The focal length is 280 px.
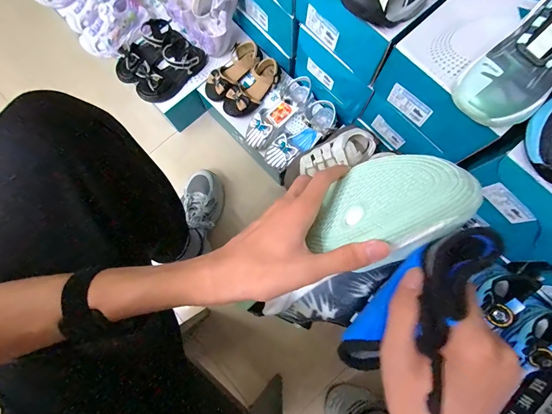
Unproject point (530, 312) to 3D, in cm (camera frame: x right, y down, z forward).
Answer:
(49.8, 20.7, 55.6)

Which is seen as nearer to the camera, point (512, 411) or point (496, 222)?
point (496, 222)

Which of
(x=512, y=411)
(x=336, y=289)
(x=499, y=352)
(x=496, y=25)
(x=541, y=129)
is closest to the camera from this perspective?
(x=499, y=352)

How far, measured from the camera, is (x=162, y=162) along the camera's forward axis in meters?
0.876

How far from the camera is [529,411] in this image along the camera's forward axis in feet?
2.084

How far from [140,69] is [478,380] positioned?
861mm

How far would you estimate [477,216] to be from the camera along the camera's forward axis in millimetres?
559

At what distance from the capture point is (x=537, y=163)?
1.210ft

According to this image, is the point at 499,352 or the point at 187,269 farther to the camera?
the point at 187,269

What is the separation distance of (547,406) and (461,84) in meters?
0.724

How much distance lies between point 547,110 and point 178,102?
763 millimetres

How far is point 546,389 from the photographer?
0.644m

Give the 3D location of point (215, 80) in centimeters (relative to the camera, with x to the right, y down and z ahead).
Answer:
(-15.4, -31.9, 71.5)

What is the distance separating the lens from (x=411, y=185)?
22.9 centimetres

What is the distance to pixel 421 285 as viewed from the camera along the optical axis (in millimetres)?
204

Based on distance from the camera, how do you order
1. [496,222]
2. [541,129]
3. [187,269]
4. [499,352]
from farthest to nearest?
[496,222], [541,129], [187,269], [499,352]

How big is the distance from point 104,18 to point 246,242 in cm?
82.0

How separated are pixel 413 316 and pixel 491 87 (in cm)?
33.0

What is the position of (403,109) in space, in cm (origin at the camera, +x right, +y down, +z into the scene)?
(23.5, -17.9, 52.1)

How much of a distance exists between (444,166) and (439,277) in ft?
0.289

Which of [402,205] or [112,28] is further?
[112,28]

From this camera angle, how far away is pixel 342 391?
69.0 centimetres

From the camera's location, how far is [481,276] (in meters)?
0.577
